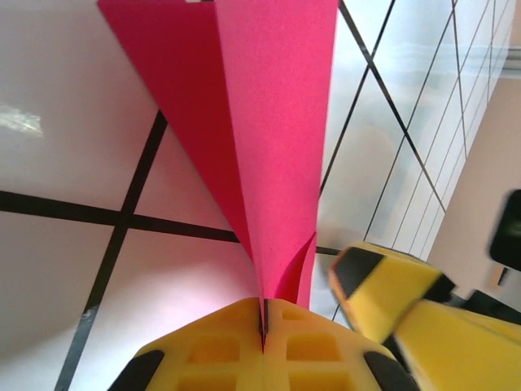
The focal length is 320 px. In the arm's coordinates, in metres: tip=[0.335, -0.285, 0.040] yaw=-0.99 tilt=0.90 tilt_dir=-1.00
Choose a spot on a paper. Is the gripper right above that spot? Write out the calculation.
Paper: pixel (236, 71)
Going straight down, the gripper lands at: (196, 273)
Offset right in the picture ≈ 0.017 m
Offset up in the picture ≈ 0.063 m
Picture right, in the arm's axes = (cos(yaw), sin(yaw)) = (cos(-0.99), sin(-0.99)) = (0.549, -0.836)
Picture up, in the arm's axes = (-sin(yaw), cos(yaw)) = (0.836, 0.549)
Move = offset right · picture right + offset up · picture up = 0.017 · (0.549, -0.836) + 0.063 · (0.836, 0.549) = (0.062, 0.020) m
New position = tip + move = (0.335, -0.285) + (0.062, 0.020) = (0.397, -0.265) m
Length of the move = √(0.062² + 0.020²) = 0.065 m
Lined up (within 0.02 m)? 0.065 ≥ 0.02, so no
